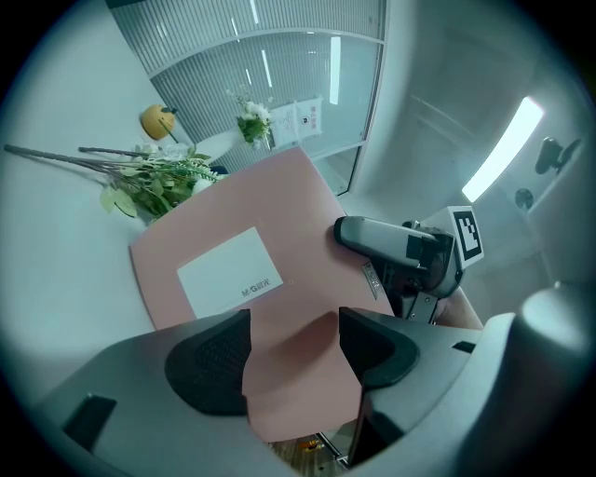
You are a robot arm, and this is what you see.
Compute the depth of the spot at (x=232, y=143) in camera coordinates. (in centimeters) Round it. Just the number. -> 44
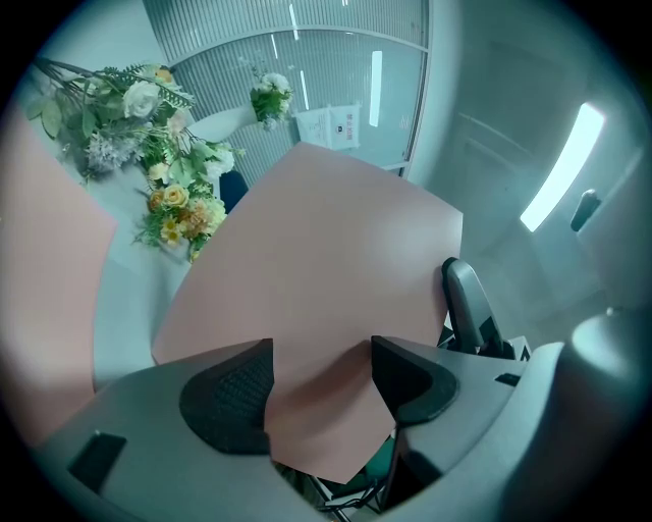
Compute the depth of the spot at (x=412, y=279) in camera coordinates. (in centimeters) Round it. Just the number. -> 11
